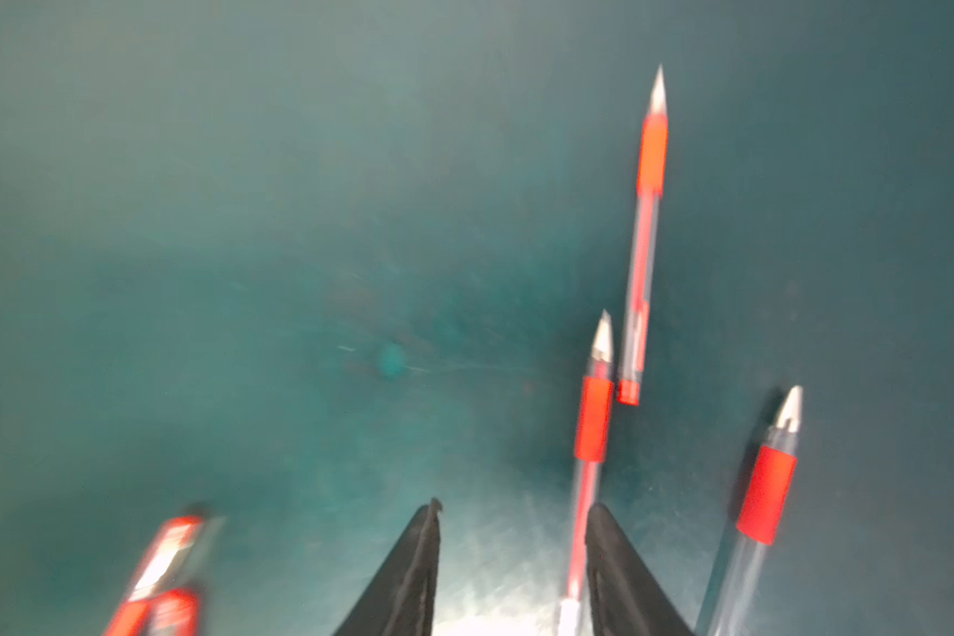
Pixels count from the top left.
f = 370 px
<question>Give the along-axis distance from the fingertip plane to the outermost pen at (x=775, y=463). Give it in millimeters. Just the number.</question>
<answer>37</answer>
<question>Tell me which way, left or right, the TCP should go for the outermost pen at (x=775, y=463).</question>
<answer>right</answer>
